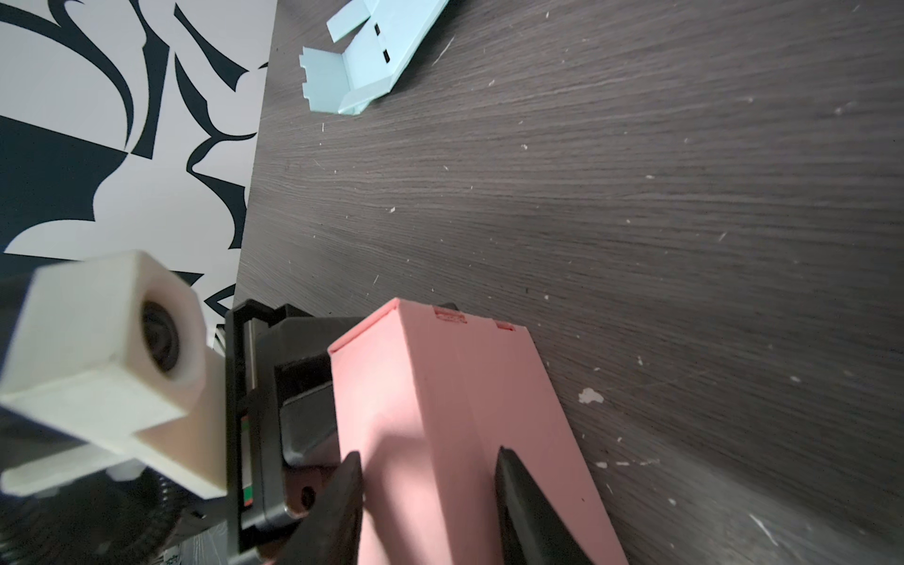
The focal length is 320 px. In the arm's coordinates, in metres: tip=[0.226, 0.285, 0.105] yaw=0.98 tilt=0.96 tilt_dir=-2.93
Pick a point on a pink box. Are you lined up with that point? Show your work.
Pink box: at (444, 389)
Spot straight below the gripper: (437, 465)
Offset right in the picture: about 0.003 m
Offset up in the picture: about 0.021 m
Picture right, in the arm's axes = (cos(yaw), sin(yaw)) = (cos(0.98), sin(0.98)) = (0.557, 0.830)
Picture up, in the arm's axes = (-sin(yaw), cos(yaw)) = (-0.830, 0.557)
Move = offset right * picture right + offset up * picture up = 0.003 * (0.557, 0.830) + 0.021 * (-0.830, 0.557) = (-0.016, 0.014) m
New position = tip + move = (0.226, 0.285) + (-0.016, 0.014) = (0.210, 0.299) m
Length of the move = sqrt((-0.016)^2 + 0.014^2) = 0.021 m
Lined up (within 0.02 m)? 0.021 >= 0.02, so no
